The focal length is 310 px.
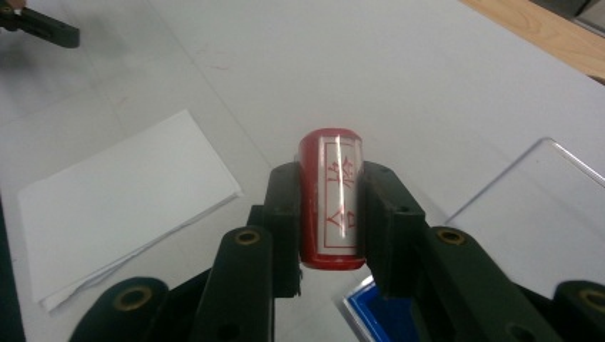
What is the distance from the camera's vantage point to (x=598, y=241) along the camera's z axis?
21.6cm

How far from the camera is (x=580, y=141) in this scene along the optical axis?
25.8 centimetres

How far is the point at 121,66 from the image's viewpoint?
0.330 m

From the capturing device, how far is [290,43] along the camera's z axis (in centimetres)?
33.7

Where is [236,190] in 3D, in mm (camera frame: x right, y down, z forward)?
(-52, 16, 245)

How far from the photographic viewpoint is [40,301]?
0.686 feet

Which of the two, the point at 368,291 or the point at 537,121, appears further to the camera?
the point at 537,121

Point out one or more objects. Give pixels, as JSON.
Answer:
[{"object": "clear plastic sheet", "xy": [532, 207]}]

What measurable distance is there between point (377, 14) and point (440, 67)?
0.341 ft

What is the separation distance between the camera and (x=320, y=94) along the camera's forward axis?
296 mm

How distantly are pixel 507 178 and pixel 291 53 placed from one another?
0.233 metres

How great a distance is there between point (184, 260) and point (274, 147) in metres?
0.113

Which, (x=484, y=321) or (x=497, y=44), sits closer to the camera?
(x=484, y=321)

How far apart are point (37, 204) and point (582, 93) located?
0.483 m

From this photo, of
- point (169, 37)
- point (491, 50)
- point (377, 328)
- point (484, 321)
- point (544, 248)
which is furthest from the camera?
point (169, 37)

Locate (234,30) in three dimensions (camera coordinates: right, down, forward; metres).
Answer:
(-0.077, -0.160, 0.353)

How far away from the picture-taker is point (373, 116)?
281 millimetres

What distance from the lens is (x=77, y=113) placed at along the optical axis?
0.977ft
